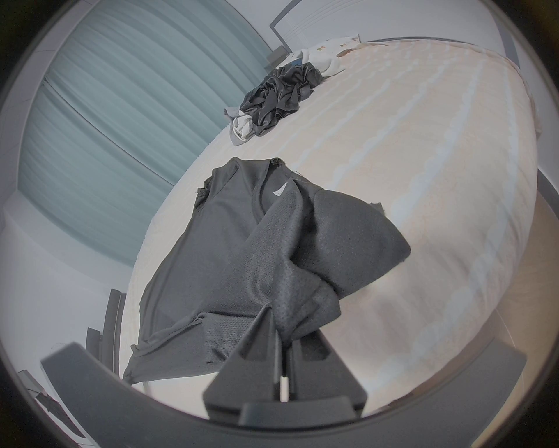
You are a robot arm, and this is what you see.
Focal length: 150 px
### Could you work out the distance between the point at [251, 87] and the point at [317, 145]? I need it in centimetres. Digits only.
153.3

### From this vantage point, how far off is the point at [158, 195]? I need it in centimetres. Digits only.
136.2

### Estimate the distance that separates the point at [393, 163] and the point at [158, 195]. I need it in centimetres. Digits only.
191.1

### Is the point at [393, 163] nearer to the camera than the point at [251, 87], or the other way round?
point at [393, 163]

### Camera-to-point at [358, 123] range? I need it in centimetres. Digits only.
18.0

